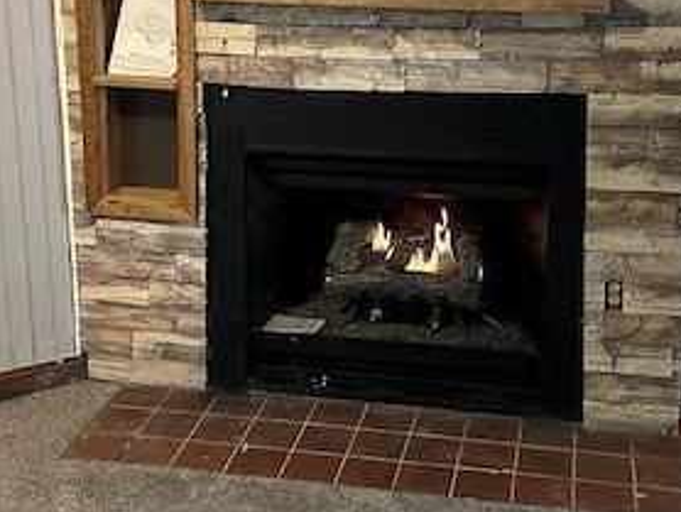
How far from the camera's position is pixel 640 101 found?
2.81 metres

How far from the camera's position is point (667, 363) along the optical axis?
3.01 m

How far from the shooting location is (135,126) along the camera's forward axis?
10.9 feet

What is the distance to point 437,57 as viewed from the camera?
2.88 metres

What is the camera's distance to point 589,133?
287 centimetres

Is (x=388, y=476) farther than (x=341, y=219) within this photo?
No

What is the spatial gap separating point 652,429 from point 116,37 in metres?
1.89

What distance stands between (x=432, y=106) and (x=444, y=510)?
1.04m

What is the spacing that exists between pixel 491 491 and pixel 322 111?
110 centimetres

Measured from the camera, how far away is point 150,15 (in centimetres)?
310

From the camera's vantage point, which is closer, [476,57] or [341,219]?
[476,57]

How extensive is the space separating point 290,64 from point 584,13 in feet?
2.65

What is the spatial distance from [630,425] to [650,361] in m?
0.20

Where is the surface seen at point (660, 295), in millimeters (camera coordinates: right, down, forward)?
(866, 102, 2962)

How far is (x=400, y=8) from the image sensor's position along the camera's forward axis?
2.82m

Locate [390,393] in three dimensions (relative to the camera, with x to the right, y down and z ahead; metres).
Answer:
(0.15, 0.40, 3.26)

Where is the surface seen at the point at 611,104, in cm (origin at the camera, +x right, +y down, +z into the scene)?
(71, -40, 283)

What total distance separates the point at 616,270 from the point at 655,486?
564 millimetres

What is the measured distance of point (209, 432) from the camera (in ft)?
10.2

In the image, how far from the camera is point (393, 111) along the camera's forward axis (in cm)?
295
